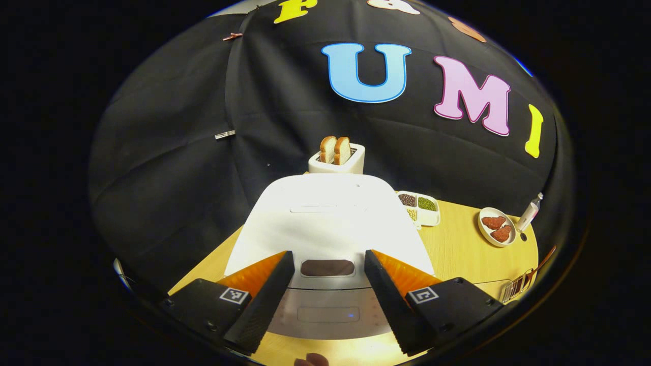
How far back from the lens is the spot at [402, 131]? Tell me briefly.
The distance between the lens and the spot at [402, 131] is 49.7 centimetres.
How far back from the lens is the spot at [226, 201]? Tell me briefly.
The distance between the lens and the spot at [226, 201] is 73.7 centimetres.
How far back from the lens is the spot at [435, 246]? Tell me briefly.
The distance between the lens and the spot at [435, 246] is 34.1 centimetres.
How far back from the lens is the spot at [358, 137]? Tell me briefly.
The distance between the lens and the spot at [358, 137] is 56.2 centimetres.
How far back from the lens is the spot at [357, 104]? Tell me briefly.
The distance between the lens and the spot at [357, 104] is 49.5 centimetres.
